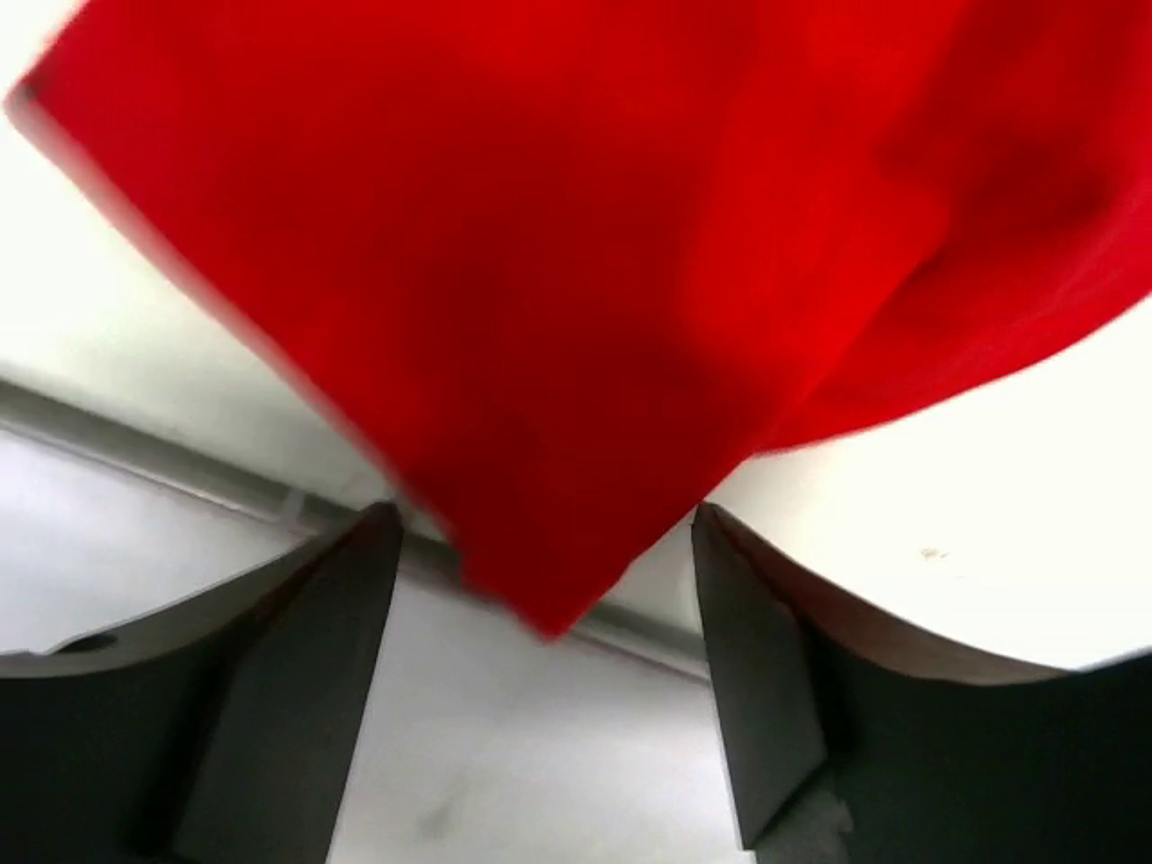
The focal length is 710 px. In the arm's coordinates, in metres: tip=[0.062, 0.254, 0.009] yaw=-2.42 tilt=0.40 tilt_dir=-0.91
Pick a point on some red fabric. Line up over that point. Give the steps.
Red fabric: pixel (589, 252)
Going straight down, the gripper lands at: (546, 521)
Gap right in the image ≈ 0.008 m
Gap up in the image ≈ 0.059 m
Image right, in the arm's axes = (cos(yaw), sin(yaw)) = (cos(-2.42), sin(-2.42)) = (-0.751, -0.661)
Image up, in the arm's axes = (-sin(yaw), cos(yaw)) = (0.661, -0.751)
Move = gap right * image right + gap up * image up = 0.008 * (-0.751, -0.661) + 0.059 * (0.661, -0.751) = (0.033, -0.050) m
Goal = tip + move = (0.062, 0.254) + (0.033, -0.050) = (0.095, 0.204) m
Distance to move = sqrt(0.033^2 + (-0.050)^2) = 0.060 m
Lined up before moving (within 0.02 m)? 0.060 >= 0.02, so no
